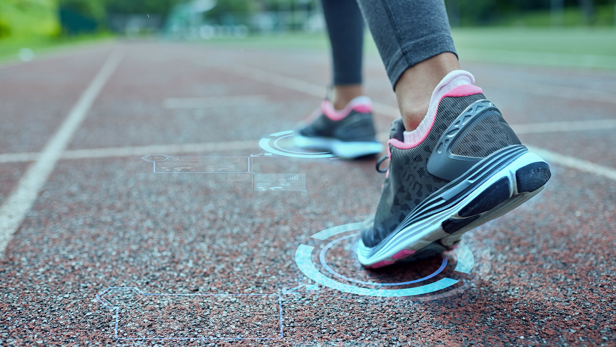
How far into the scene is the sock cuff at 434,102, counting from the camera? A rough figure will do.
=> I'd say 79 cm.
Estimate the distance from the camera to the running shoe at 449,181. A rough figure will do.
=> Maybe 77 cm.
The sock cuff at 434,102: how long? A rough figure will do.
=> around 10 cm
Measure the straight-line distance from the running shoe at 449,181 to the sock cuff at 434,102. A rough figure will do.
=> ~9 cm
